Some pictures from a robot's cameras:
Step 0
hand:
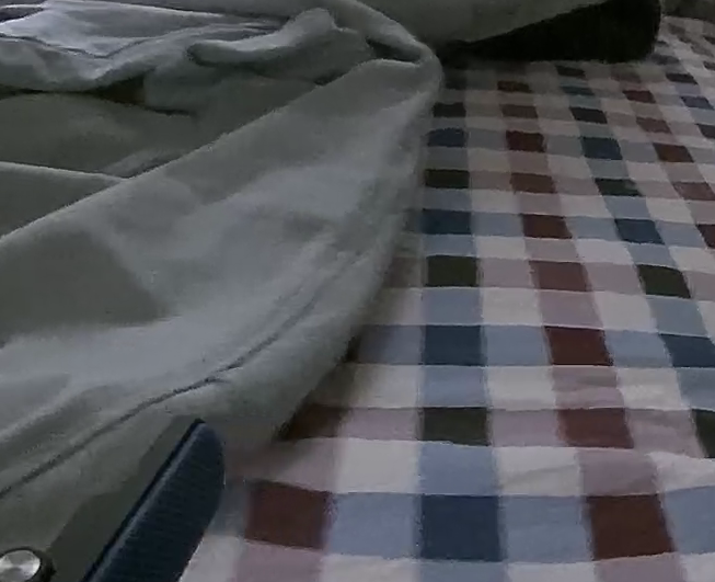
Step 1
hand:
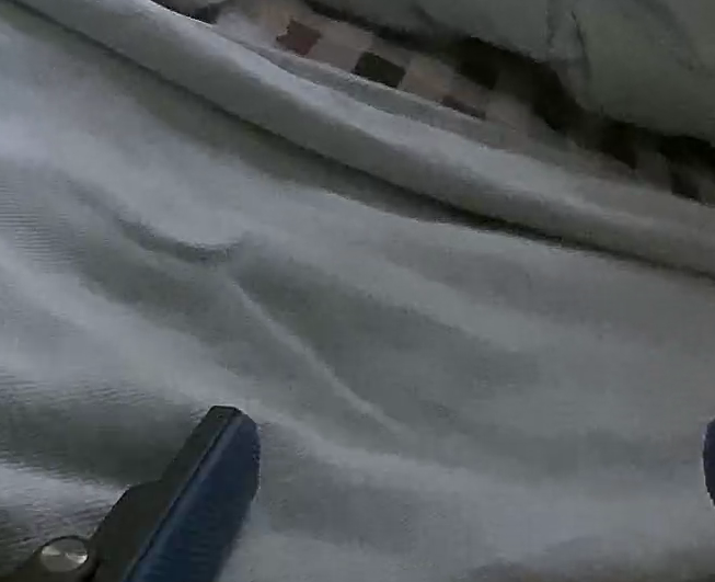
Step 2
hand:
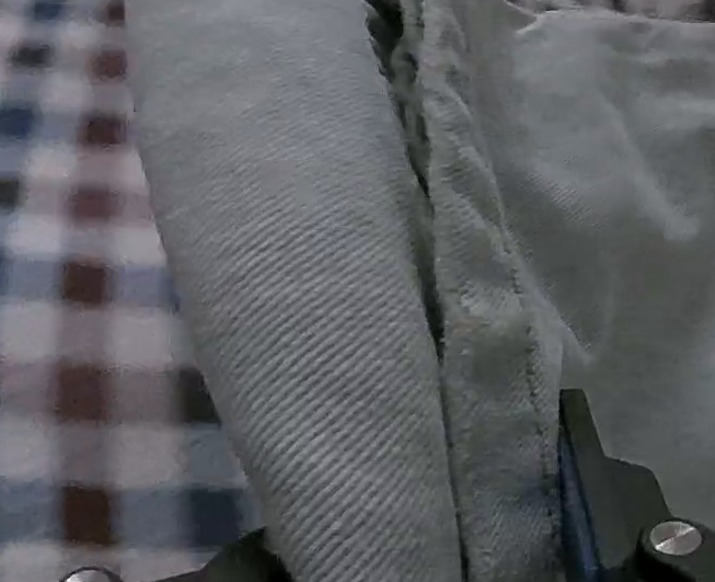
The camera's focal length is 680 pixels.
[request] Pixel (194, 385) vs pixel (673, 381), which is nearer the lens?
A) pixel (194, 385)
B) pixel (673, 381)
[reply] B
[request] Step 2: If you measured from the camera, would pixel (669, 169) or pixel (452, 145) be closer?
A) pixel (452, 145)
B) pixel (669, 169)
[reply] A
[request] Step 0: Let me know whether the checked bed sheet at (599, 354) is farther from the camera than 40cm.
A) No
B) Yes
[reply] A
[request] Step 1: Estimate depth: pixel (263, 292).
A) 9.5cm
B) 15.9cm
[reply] B
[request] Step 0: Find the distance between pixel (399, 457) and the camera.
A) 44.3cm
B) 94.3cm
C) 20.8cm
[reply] C
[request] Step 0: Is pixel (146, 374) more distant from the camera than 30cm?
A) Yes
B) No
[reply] B
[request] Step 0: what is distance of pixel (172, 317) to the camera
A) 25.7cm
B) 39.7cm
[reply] A
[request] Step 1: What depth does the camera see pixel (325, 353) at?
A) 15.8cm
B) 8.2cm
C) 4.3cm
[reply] A
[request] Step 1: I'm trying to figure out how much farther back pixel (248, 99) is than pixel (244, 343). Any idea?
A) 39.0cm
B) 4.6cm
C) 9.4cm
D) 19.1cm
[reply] B
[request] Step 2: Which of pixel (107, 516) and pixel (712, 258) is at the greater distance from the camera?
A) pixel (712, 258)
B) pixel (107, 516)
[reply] B
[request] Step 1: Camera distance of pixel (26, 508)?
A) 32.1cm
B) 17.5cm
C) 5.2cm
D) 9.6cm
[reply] D
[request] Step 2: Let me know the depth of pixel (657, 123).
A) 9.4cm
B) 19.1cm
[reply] B
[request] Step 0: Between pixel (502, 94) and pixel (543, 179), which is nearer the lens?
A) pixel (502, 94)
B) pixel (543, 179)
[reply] B
